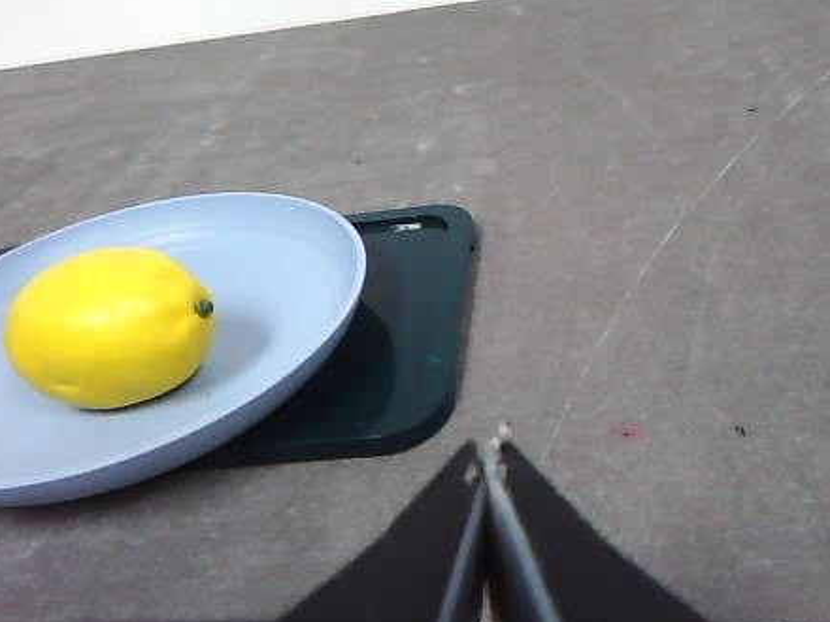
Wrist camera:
Input: Before I pick it up, is the lemon wider than 4 centimetres?
Output: Yes.
